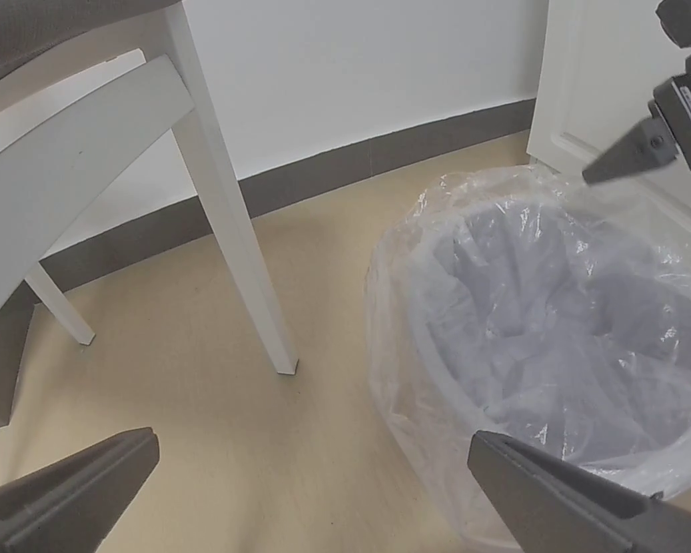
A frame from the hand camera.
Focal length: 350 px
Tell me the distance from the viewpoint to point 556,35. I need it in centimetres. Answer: 44.1 cm
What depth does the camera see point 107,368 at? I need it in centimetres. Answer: 46.0 cm
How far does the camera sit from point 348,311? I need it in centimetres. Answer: 51.4 cm
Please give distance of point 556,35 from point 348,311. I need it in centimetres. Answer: 56.2 cm
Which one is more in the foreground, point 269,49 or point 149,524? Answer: point 149,524
